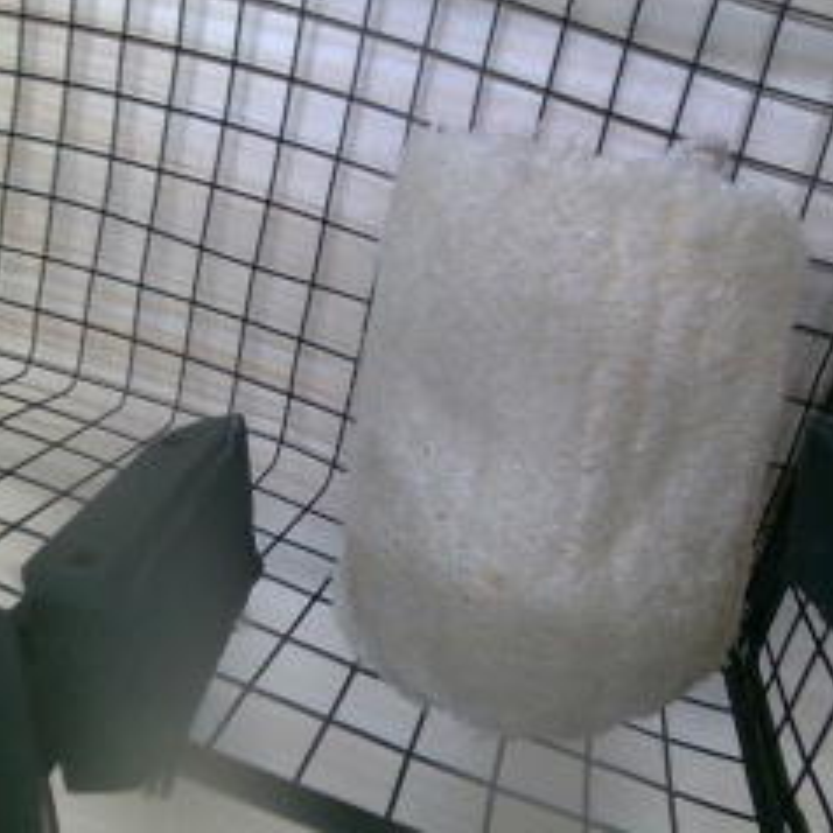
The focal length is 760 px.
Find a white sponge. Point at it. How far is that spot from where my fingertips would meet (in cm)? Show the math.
Where the fingertips would meet: at (513, 456), depth ≈ 11.2 cm
White sponge: at (572, 428), depth ≈ 9.3 cm
Forward = object depth - fingertip depth = 9.3 - 11.2 = -1.9 cm
Right of the fingertips ≈ 0.6 cm
Down from the fingertips ≈ -0.5 cm
Distance = √(forward² + right² + down²) = √((-1.9)² + 0.6² + (-0.5)²) = 2.1 cm
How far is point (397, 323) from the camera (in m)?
0.088
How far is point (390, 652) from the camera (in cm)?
10.8
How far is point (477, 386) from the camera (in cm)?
9.6
